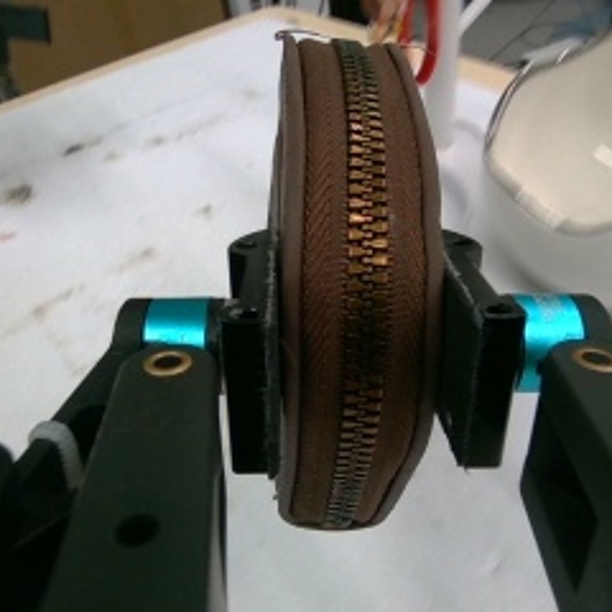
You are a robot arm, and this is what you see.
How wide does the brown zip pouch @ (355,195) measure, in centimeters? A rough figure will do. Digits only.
3

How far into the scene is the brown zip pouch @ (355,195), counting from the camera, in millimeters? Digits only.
94

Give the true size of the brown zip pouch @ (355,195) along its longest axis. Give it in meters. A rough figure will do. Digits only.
0.10

